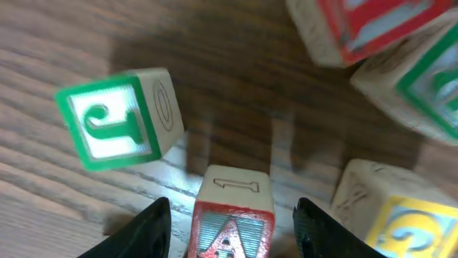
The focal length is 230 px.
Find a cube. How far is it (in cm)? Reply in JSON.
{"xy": [393, 208], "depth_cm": 7.8}
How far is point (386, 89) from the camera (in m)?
0.072
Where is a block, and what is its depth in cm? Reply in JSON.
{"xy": [119, 110], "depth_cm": 7.5}
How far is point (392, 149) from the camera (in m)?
0.103
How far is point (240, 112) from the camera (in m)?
0.103
